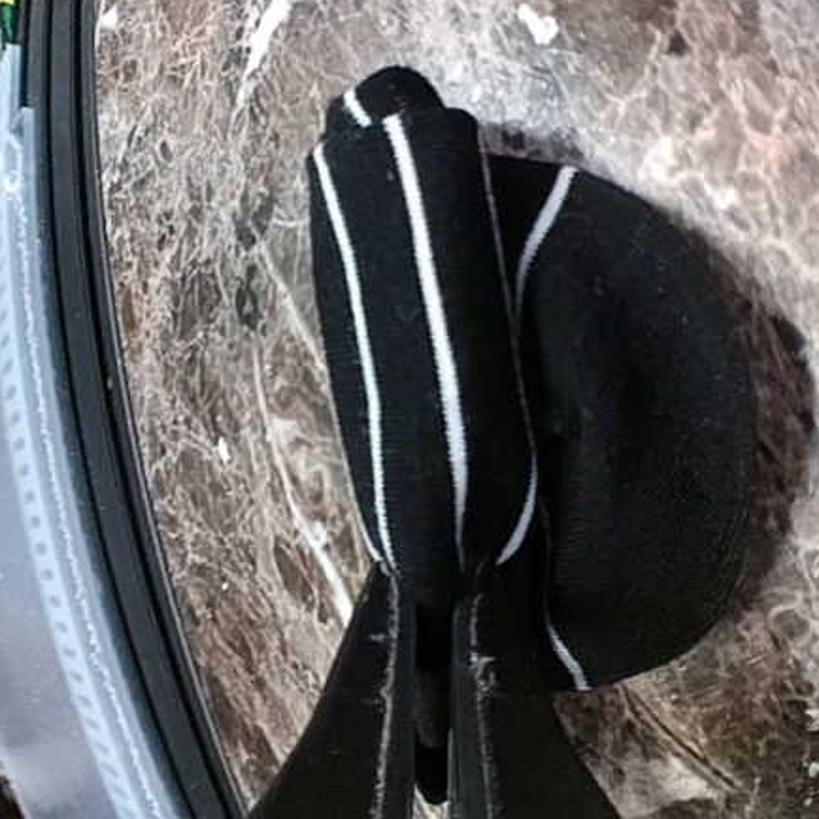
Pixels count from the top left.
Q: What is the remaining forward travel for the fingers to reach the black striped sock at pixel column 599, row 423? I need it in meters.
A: Roughly 0.009 meters.
